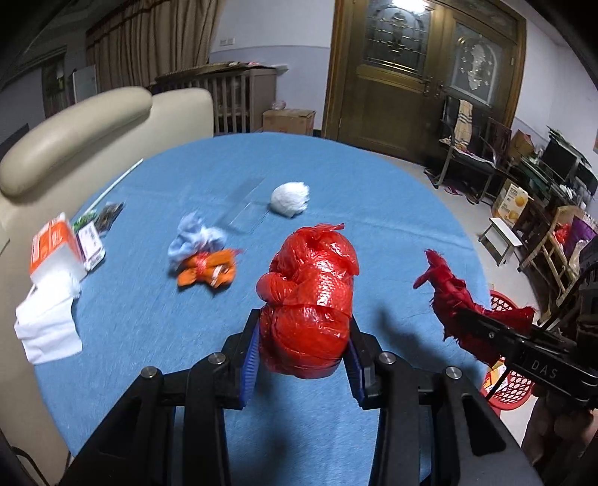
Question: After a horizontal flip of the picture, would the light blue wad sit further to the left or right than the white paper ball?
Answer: right

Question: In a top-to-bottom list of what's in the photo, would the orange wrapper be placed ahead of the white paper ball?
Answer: no

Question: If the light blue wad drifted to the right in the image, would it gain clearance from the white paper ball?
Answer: no

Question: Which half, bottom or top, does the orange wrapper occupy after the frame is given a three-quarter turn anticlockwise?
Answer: top

